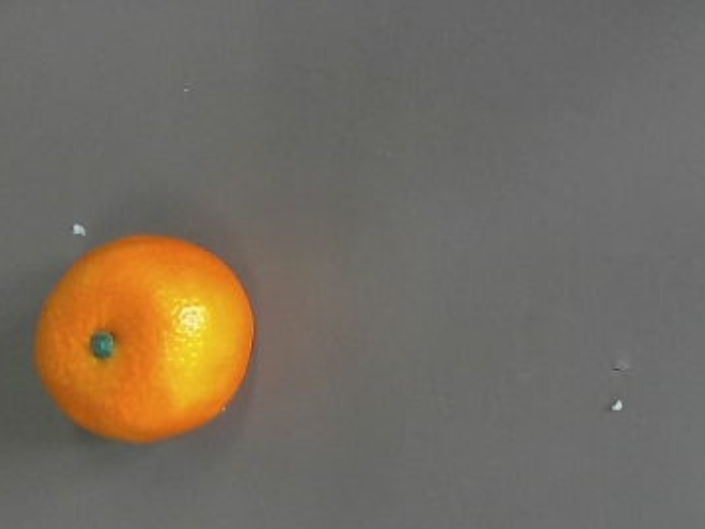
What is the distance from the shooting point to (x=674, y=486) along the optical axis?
1.029 feet

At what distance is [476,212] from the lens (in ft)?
1.104

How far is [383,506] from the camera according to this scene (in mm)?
343

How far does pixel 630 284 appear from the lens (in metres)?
0.320

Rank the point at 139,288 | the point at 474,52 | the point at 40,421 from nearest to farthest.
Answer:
the point at 139,288, the point at 474,52, the point at 40,421

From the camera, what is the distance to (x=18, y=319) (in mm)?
389

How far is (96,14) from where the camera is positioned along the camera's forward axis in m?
0.384

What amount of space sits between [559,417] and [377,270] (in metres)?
0.086

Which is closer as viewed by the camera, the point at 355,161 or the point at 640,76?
the point at 640,76

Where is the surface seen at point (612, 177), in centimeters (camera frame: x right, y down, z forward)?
(9.4, -3.1, 32.2)

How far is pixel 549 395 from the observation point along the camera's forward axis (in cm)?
32.7

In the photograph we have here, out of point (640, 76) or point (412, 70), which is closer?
point (640, 76)

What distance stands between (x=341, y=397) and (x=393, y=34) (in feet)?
0.456

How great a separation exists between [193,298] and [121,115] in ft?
0.332

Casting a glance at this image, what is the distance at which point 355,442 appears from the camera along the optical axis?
347mm

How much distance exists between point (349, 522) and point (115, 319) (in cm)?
11.4

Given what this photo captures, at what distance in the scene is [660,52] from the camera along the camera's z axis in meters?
0.318

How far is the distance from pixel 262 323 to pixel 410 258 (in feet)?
0.208

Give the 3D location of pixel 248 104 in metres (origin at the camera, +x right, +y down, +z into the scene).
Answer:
(-0.040, -0.063, 0.364)

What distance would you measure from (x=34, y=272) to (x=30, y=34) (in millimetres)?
98

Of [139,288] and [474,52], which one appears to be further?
[474,52]

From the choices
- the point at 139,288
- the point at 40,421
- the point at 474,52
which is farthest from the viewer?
the point at 40,421

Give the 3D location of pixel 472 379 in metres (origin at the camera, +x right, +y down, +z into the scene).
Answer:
(0.044, 0.042, 0.335)
